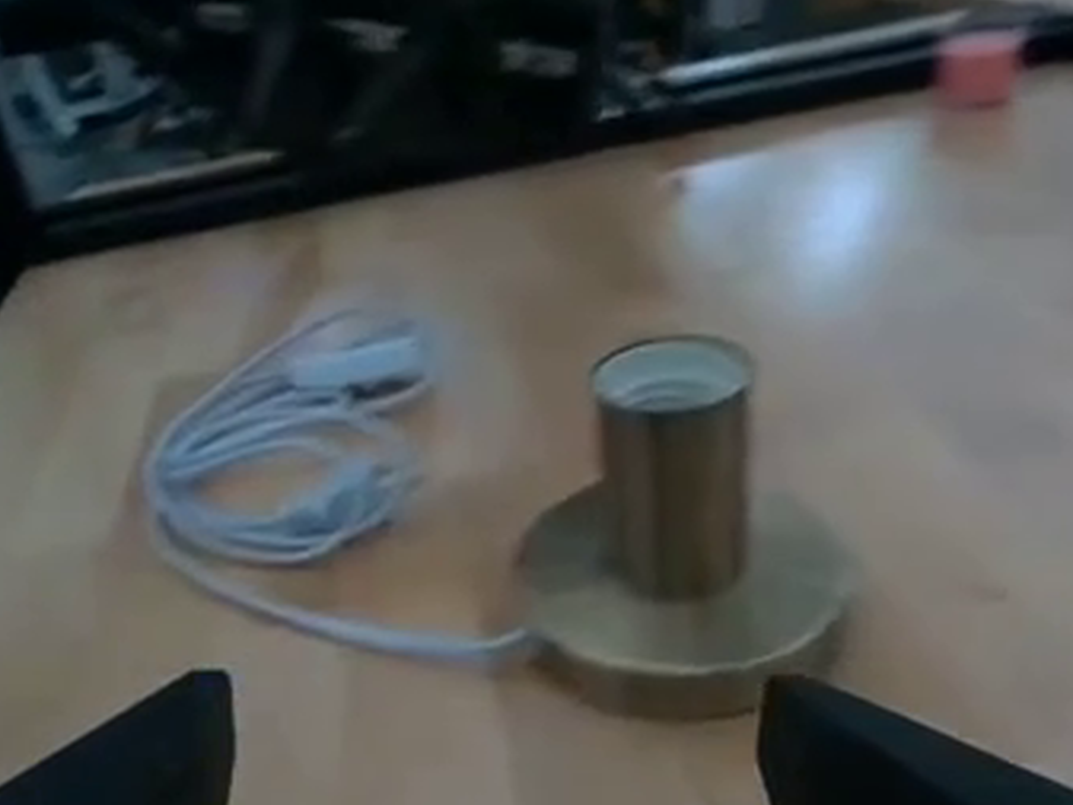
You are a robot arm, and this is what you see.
Operator: What is the depth value of the brass socket at column 686, row 539? Tell me briefly.
Robot: The brass socket at column 686, row 539 has a depth from the camera of 27.8 cm.
Operator: Tell me if the brass socket at column 686, row 539 would slide into a 2.8 cm opening without touching the sides. (Y/N)
Robot: N
Operator: how long is the thing, the brass socket at column 686, row 539
Tell me briefly.
Robot: The length of the brass socket at column 686, row 539 is about 7.1 cm.
